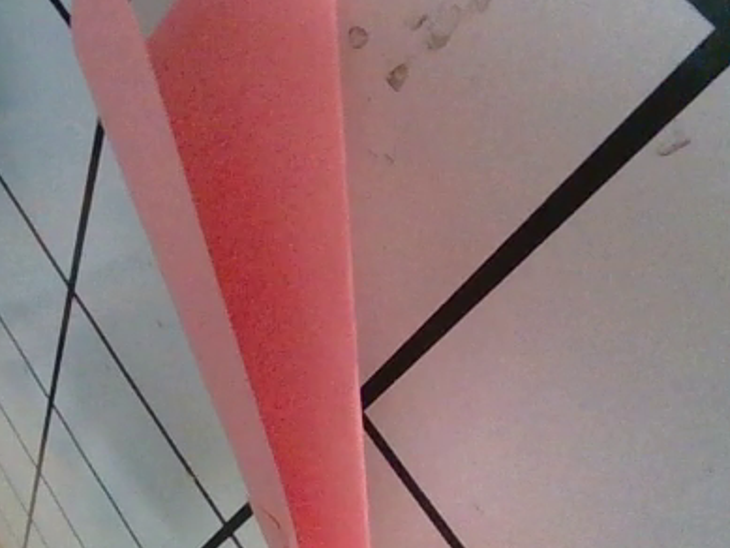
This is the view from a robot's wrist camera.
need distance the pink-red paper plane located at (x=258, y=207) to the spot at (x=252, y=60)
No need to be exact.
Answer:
0.03 metres
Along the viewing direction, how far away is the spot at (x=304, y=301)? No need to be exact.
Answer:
0.15 metres
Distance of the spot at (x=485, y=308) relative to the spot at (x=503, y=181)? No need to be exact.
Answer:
0.02 metres
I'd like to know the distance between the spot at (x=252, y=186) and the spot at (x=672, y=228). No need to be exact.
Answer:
0.08 metres
